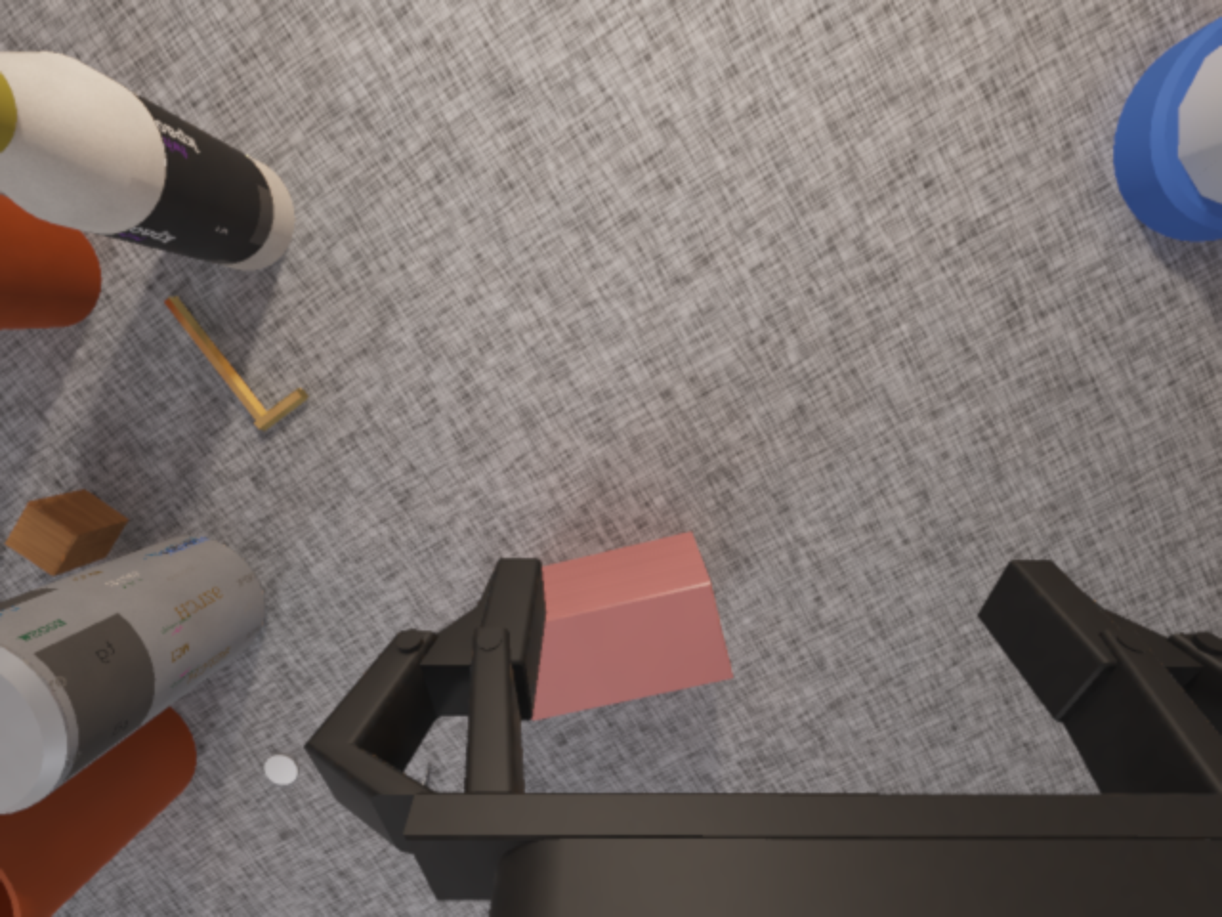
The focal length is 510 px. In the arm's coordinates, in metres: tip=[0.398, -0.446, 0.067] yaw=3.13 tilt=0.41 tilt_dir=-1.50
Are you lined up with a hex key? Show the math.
Hex key: at (231, 375)
Spot straight below the gripper: (693, 469)
Error right in the image ≈ -0.236 m
Error up in the image ≈ 0.047 m
Image right, in the arm's axes = (cos(yaw), sin(yaw)) = (cos(3.13), sin(3.13)) = (-1.000, 0.012)
Image up, in the arm's axes = (-sin(yaw), cos(yaw)) = (-0.012, -1.000)
Move = error right * image right + error up * image up = -0.236 * (-1.000, 0.012) + 0.047 * (-0.012, -1.000) = (0.235, -0.050) m
New position = tip + move = (0.398, -0.446) + (0.235, -0.050) = (0.633, -0.496) m
Distance to move = sqrt(0.235^2 + (-0.050)^2) = 0.240 m
Lined up (within 0.02 m)? 0.240 >= 0.02, so no
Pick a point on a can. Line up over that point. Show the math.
Can: at (113, 654)
Spot straight below the gripper: (693, 469)
Error right in the image ≈ -0.236 m
Error up in the image ≈ -0.061 m
Image right, in the arm's axes = (cos(yaw), sin(yaw)) = (cos(3.13), sin(3.13)) = (-1.000, 0.012)
Image up, in the arm's axes = (-sin(yaw), cos(yaw)) = (-0.012, -1.000)
Move = error right * image right + error up * image up = -0.236 * (-1.000, 0.012) + (-0.061) * (-0.012, -1.000) = (0.237, 0.058) m
New position = tip + move = (0.398, -0.446) + (0.237, 0.058) = (0.635, -0.388) m
Distance to move = sqrt(0.237^2 + 0.058^2) = 0.244 m
Lined up before moving (within 0.02 m)? 0.244 >= 0.02, so no
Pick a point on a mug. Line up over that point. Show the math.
Mug: at (92, 816)
Spot straight below the gripper: (693, 469)
Error right in the image ≈ -0.291 m
Error up in the image ≈ -0.163 m
Image right, in the arm's axes = (cos(yaw), sin(yaw)) = (cos(3.13), sin(3.13)) = (-1.000, 0.012)
Image up, in the arm's axes = (-sin(yaw), cos(yaw)) = (-0.012, -1.000)
Move = error right * image right + error up * image up = -0.291 * (-1.000, 0.012) + (-0.163) * (-0.012, -1.000) = (0.293, 0.160) m
New position = tip + move = (0.398, -0.446) + (0.293, 0.160) = (0.691, -0.286) m
Distance to move = sqrt(0.293^2 + 0.160^2) = 0.334 m
Lined up before moving (within 0.02 m)? 0.334 >= 0.02, so no
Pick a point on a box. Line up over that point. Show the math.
Box: at (629, 627)
Spot straight below the gripper: (693, 469)
Error right in the image ≈ -0.033 m
Error up in the image ≈ -0.053 m
Image right, in the arm's axes = (cos(yaw), sin(yaw)) = (cos(3.13), sin(3.13)) = (-1.000, 0.012)
Image up, in the arm's axes = (-sin(yaw), cos(yaw)) = (-0.012, -1.000)
Move = error right * image right + error up * image up = -0.033 * (-1.000, 0.012) + (-0.053) * (-0.012, -1.000) = (0.034, 0.053) m
New position = tip + move = (0.398, -0.446) + (0.034, 0.053) = (0.432, -0.393) m
Distance to move = sqrt(0.034^2 + 0.053^2) = 0.063 m
Lined up before moving (within 0.02 m)? 0.063 >= 0.02, so no
